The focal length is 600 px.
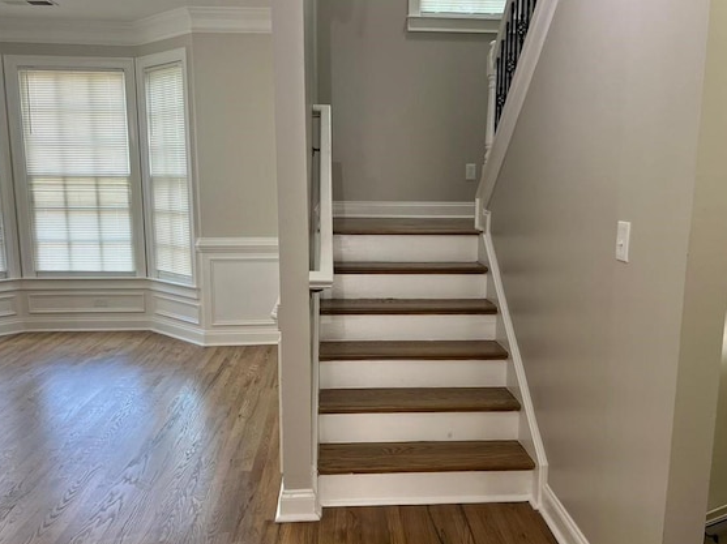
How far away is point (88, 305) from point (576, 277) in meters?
4.71

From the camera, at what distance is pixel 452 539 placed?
2.30 metres

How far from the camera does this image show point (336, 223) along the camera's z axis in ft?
12.6

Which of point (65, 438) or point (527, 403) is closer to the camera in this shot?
point (527, 403)

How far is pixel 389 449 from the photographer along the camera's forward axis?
8.74 feet

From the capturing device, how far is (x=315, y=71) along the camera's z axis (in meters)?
3.66

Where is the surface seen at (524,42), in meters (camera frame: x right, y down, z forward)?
(0.73, -1.04, 2.72)

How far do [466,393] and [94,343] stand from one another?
11.8 feet

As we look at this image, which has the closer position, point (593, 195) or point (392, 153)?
point (593, 195)

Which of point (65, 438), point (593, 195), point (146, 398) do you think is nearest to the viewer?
point (593, 195)

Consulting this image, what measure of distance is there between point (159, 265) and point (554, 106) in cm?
402

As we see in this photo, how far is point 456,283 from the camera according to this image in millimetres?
3352

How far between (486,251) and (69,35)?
404 centimetres

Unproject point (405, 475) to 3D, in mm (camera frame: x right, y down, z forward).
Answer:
(178, 862, 2529)

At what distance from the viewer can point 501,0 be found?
4444 mm

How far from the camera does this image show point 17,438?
3281mm

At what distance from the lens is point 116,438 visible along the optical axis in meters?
3.26

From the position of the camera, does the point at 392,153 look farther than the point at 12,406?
Yes

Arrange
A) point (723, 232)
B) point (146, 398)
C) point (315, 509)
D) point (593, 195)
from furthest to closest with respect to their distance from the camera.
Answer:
point (146, 398)
point (315, 509)
point (593, 195)
point (723, 232)

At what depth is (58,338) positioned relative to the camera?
534 centimetres

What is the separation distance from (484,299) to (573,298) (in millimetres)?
1166

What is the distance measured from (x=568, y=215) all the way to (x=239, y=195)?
329 centimetres

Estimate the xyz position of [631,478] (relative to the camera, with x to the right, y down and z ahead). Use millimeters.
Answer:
(803, 619, 1771)
